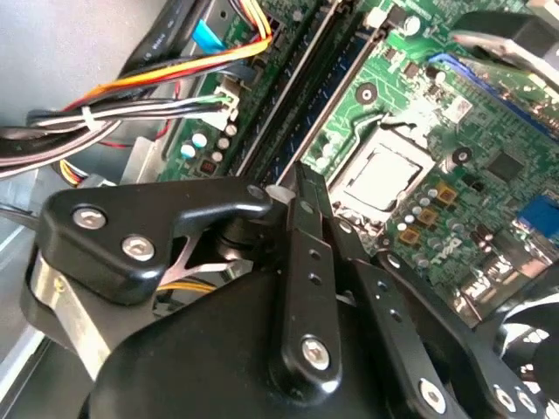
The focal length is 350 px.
**Is the spot at pixel (69, 177) farther from the camera than the spot at pixel (300, 287), or is it the other way around?
A: the spot at pixel (300, 287)
B: the spot at pixel (69, 177)**
B

**Is the spot at pixel (184, 296) farther from the camera than the spot at pixel (150, 342), or is it the other way around?
A: the spot at pixel (150, 342)
B: the spot at pixel (184, 296)**
B

**Is the spot at pixel (156, 114) farther from the camera than the spot at pixel (231, 312), or is it the other way around?
A: the spot at pixel (156, 114)
B: the spot at pixel (231, 312)**
A

**Depth reading at the spot at pixel (326, 176)?
A: 0.214 m
B: 0.112 m**
A

**How much distance lies between the spot at pixel (231, 312) and the spot at pixel (300, 287), point to point?**
0.017 m.

**How far is the spot at pixel (156, 114) from the spot at pixel (326, 176)?
A: 0.166 m
B: 0.389 m
C: 0.109 m
D: 0.254 m**
C

